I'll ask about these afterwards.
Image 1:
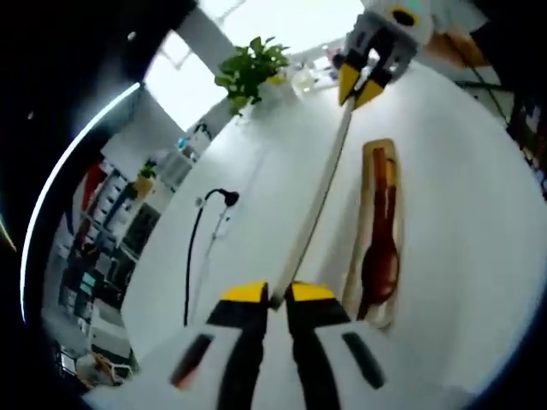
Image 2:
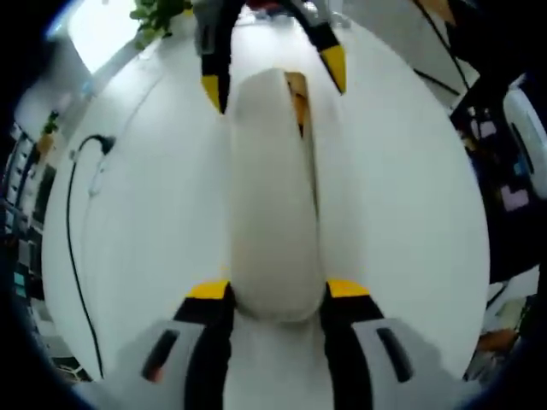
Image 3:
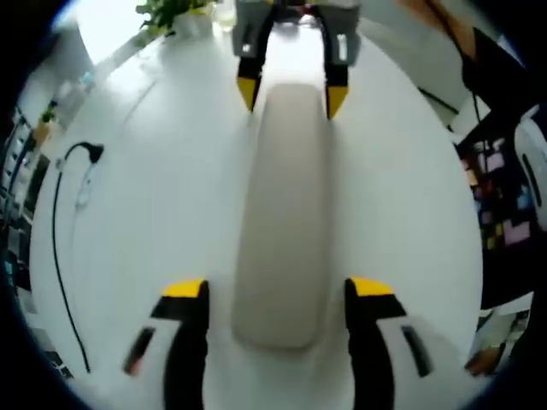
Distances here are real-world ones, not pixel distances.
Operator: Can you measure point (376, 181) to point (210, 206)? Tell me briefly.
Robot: roughly 5.9 inches
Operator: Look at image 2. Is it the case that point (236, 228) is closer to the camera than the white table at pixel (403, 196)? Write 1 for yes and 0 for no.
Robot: 1
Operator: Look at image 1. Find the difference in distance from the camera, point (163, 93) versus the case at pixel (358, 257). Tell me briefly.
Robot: Estimated 98.1 inches.
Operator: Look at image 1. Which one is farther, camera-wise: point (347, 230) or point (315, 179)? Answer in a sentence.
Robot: That would be point (315, 179).
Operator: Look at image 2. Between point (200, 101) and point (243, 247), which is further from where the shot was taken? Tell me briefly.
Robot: point (200, 101)
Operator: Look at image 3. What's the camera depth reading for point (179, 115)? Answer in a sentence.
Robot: The depth is 7.4 inches.
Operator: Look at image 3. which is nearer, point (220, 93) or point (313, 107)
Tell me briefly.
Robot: Point (313, 107), it seems.
